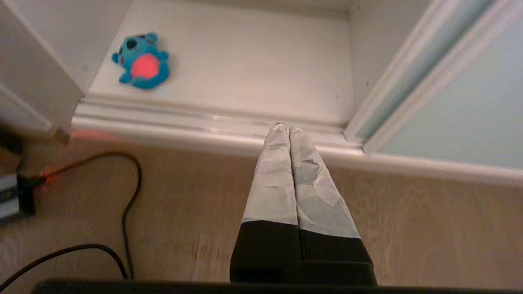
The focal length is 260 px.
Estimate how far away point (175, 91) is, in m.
0.75
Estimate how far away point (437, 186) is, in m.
0.77
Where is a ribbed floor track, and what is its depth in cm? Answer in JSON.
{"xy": [204, 126], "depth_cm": 71.6}
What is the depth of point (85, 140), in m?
0.75
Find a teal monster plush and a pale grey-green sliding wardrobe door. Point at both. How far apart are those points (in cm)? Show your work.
Teal monster plush: at (143, 61), depth ≈ 69.7 cm
Pale grey-green sliding wardrobe door: at (478, 102), depth ≈ 48.9 cm
Offset in the image plane ≈ 74.0 cm
Depth offset = 69.7 − 48.9 = 20.8 cm
Straight-line distance = √(offset in the image plane² + depth offset²) = √(74.0² + 20.8²) = 76.9 cm
